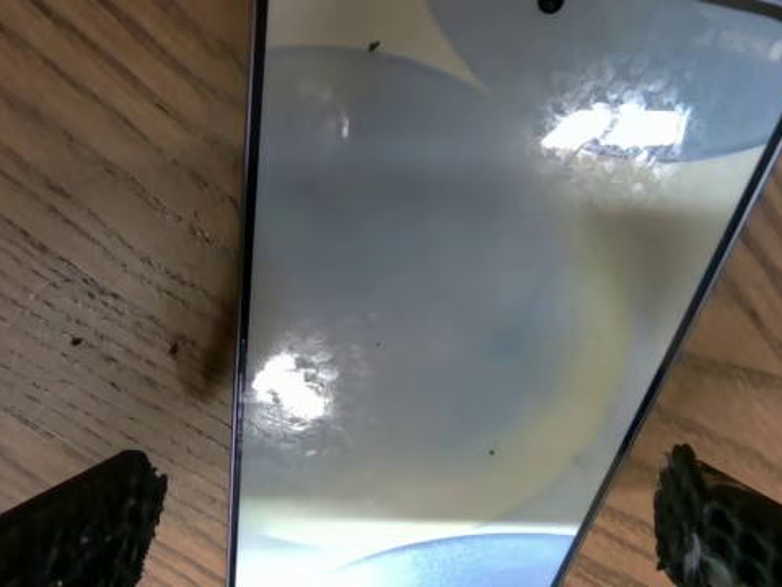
The separation between the fingertips and the phone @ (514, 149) measures 6.0 cm.
